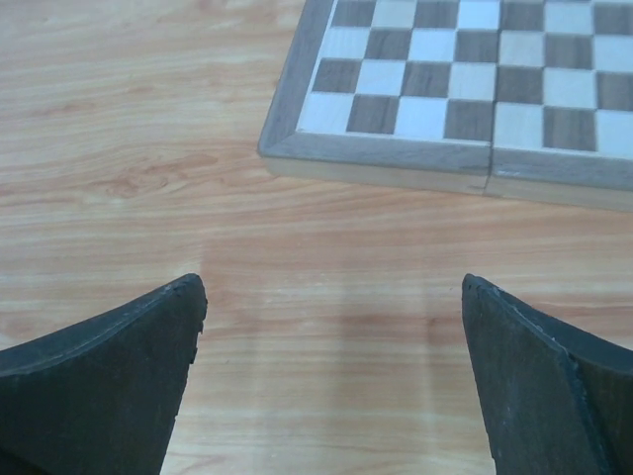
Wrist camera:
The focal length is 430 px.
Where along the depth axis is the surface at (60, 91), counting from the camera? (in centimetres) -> About 36.7 centimetres.
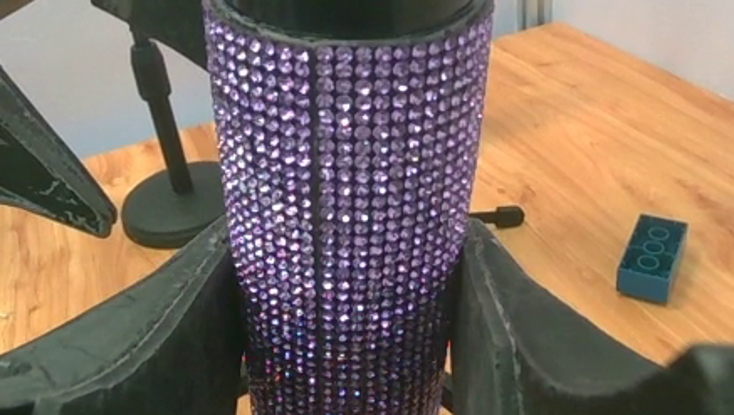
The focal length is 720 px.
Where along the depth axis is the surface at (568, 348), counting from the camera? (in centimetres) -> About 8.3 centimetres.
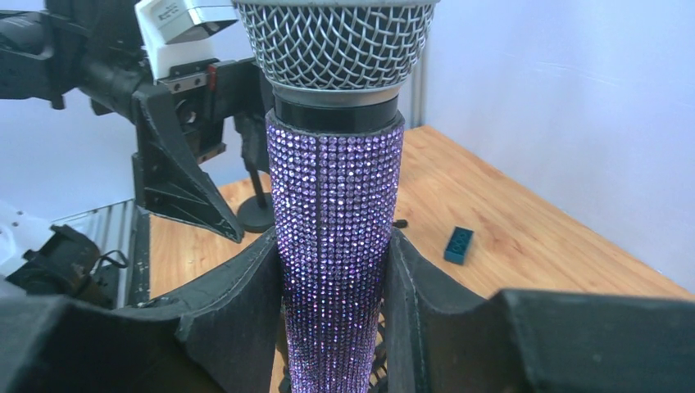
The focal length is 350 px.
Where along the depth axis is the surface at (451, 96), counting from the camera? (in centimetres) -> About 82.6 centimetres.
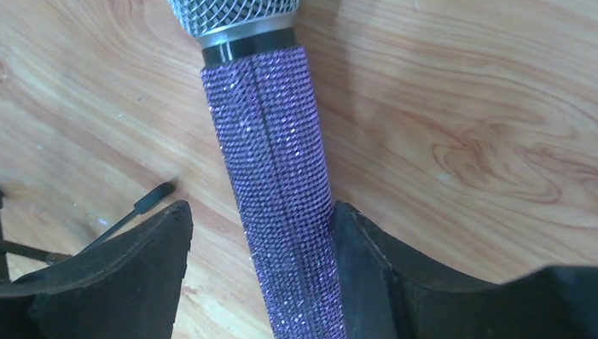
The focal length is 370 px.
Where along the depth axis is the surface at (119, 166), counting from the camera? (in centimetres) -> About 21.8 centimetres.
